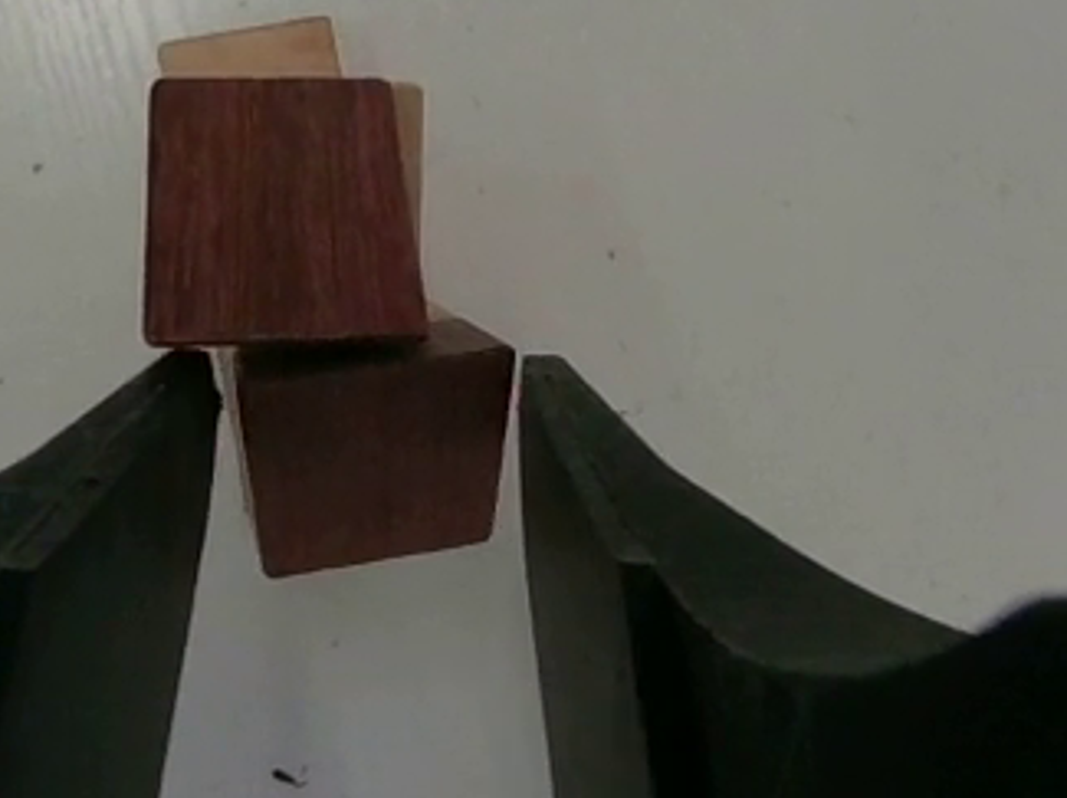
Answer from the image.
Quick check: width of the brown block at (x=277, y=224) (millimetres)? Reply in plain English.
About 29 mm.
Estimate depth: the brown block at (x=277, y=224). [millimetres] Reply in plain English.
Depth: 145 mm.
